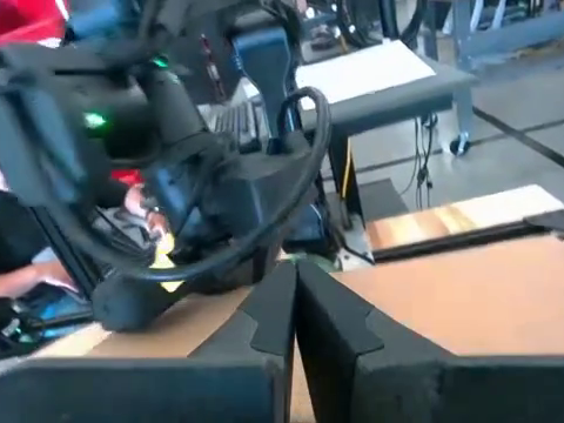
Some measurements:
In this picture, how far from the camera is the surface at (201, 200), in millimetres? 235 millimetres
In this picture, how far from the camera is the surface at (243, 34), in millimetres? 416 millimetres
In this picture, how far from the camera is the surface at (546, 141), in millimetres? 2178 millimetres
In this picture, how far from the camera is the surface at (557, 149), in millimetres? 2087 millimetres
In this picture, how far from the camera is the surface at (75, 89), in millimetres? 177 millimetres
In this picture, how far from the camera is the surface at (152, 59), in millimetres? 215 millimetres
